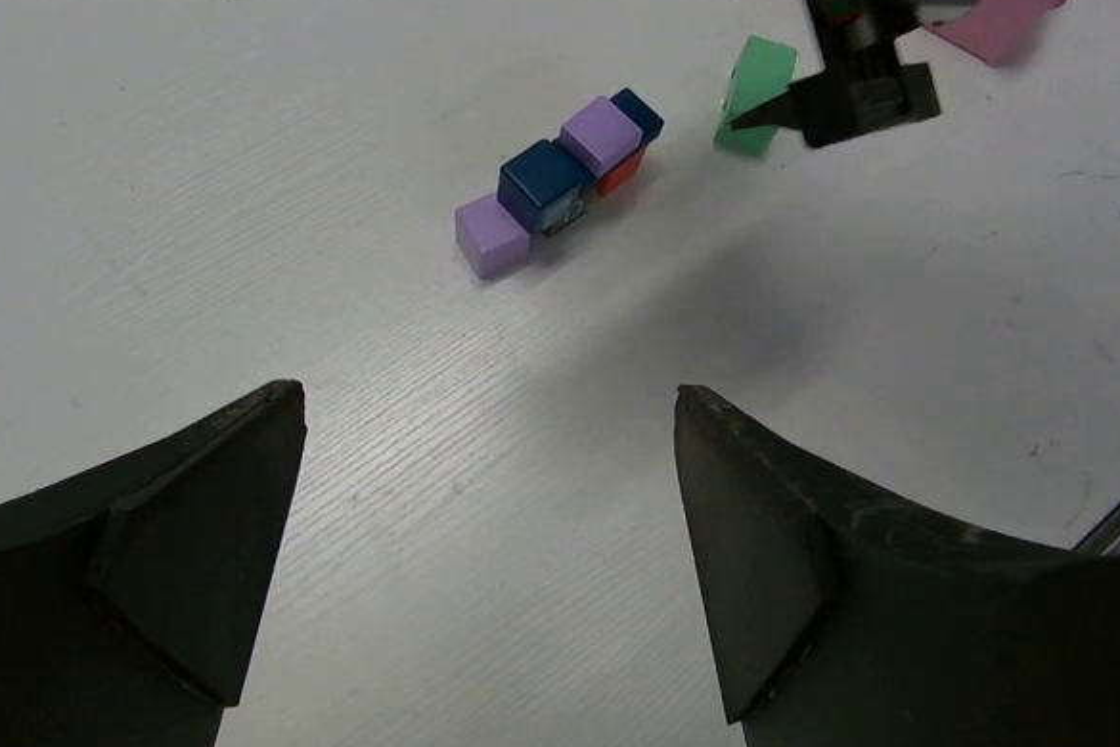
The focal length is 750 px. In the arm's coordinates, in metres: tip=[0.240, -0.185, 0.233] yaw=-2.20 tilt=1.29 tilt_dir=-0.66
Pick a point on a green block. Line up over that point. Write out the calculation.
Green block: pixel (766, 64)
Spot straight below the gripper: (455, 537)
Gap right in the picture: about 0.168 m
Gap up in the picture: about 0.258 m
Picture right, in the arm's axes = (cos(yaw), sin(yaw)) = (cos(-2.20), sin(-2.20)) = (-0.589, -0.808)
Picture up, in the arm's axes = (-sin(yaw), cos(yaw)) = (0.808, -0.589)
Move = gap right * picture right + gap up * picture up = 0.168 * (-0.589, -0.808) + 0.258 * (0.808, -0.589) = (0.110, -0.288) m
New position = tip + move = (0.240, -0.185) + (0.110, -0.288) = (0.350, -0.473) m
Distance to move = sqrt(0.110^2 + (-0.288)^2) = 0.308 m
Lined up before the move (within 0.02 m)? 0.308 >= 0.02, so no
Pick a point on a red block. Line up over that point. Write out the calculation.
Red block: pixel (627, 169)
Spot straight below the gripper: (455, 537)
Gap right in the picture: about 0.085 m
Gap up in the picture: about 0.189 m
Picture right, in the arm's axes = (cos(yaw), sin(yaw)) = (cos(-2.20), sin(-2.20)) = (-0.589, -0.808)
Picture up, in the arm's axes = (-sin(yaw), cos(yaw)) = (0.808, -0.589)
Move = gap right * picture right + gap up * picture up = 0.085 * (-0.589, -0.808) + 0.189 * (0.808, -0.589) = (0.103, -0.180) m
New position = tip + move = (0.240, -0.185) + (0.103, -0.180) = (0.343, -0.365) m
Distance to move = sqrt(0.103^2 + (-0.180)^2) = 0.207 m
Lined up before the move (within 0.02 m)? 0.207 >= 0.02, so no
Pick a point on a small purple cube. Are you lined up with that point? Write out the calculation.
Small purple cube: pixel (494, 242)
Spot straight below the gripper: (455, 537)
Gap right in the picture: about 0.014 m
Gap up in the picture: about 0.139 m
Picture right, in the arm's axes = (cos(yaw), sin(yaw)) = (cos(-2.20), sin(-2.20)) = (-0.589, -0.808)
Picture up, in the arm's axes = (-sin(yaw), cos(yaw)) = (0.808, -0.589)
Move = gap right * picture right + gap up * picture up = 0.014 * (-0.589, -0.808) + 0.139 * (0.808, -0.589) = (0.104, -0.093) m
New position = tip + move = (0.240, -0.185) + (0.104, -0.093) = (0.344, -0.278) m
Distance to move = sqrt(0.104^2 + (-0.093)^2) = 0.140 m
Lined up (within 0.02 m)? 0.140 >= 0.02, so no
